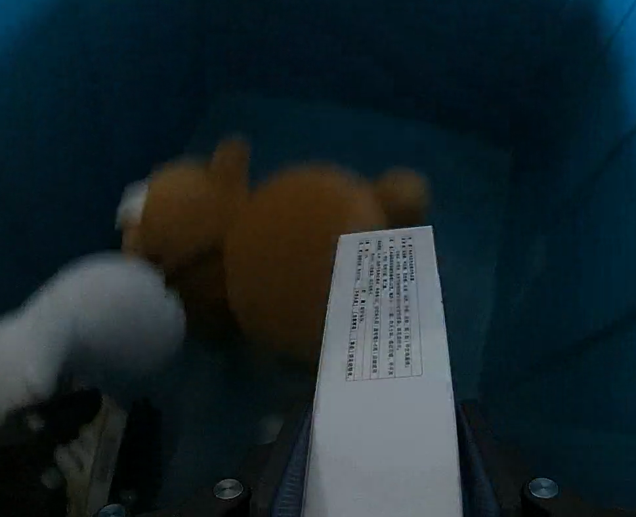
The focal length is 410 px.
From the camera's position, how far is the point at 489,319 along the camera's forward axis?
273 millimetres

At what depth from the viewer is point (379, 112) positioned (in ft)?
1.212

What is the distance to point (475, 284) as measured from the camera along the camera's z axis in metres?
0.284

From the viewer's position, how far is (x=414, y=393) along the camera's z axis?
0.345 ft

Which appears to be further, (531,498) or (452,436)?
(452,436)

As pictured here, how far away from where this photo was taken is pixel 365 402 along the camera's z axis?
0.350 ft

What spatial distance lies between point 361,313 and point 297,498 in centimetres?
6.5

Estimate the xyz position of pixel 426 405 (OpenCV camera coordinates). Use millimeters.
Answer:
(29, 40, 101)

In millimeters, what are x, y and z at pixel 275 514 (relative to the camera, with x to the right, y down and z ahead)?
(-11, 51, 70)

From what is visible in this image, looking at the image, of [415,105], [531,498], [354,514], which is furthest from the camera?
[415,105]

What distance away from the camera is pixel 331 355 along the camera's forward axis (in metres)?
0.123

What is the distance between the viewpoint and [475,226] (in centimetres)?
30.4

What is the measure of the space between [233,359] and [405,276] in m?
0.173

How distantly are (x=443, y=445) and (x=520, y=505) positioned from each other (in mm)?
31

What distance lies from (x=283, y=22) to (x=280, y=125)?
10.2 cm

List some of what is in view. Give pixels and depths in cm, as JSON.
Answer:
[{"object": "white box", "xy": [384, 415], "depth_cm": 10.2}]

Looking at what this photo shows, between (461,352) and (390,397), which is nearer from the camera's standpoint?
(390,397)

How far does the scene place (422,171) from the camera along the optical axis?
33.3 cm
